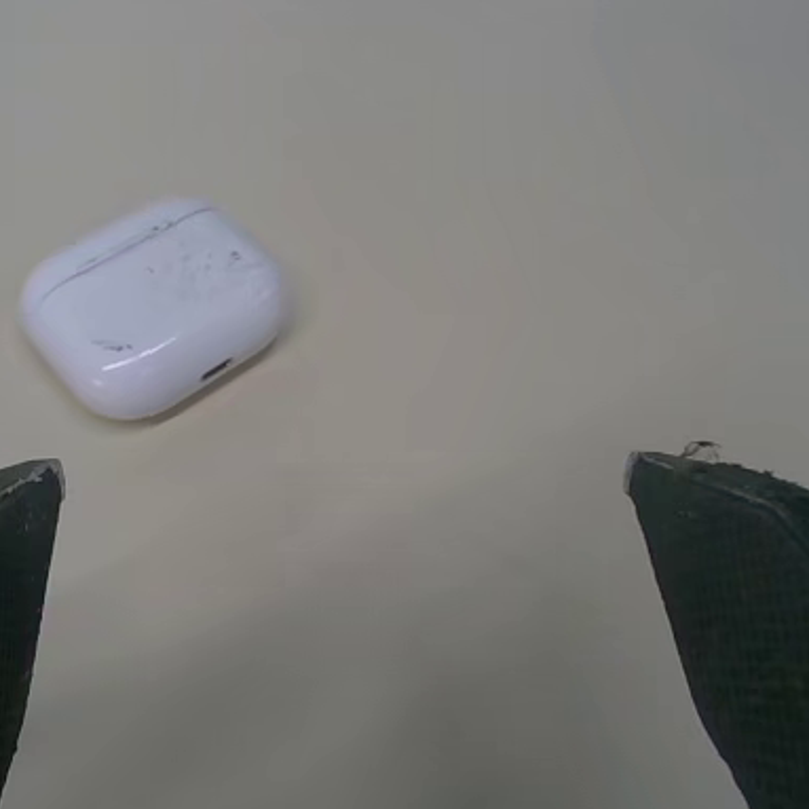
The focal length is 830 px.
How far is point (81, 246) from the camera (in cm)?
17.1
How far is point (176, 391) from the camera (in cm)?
15.8
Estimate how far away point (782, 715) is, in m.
0.070
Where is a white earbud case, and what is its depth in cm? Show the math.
Pixel: (165, 300)
Opposite edges: (52, 367), (259, 244)
Span in the image = sqrt((259 - 52)^2 + (367 - 244)^2) = 241 px
Actual span: about 4.9 cm
Depth = focal length * actual span / span in the image = 830 * 4.9 / 241 = 16.9 cm
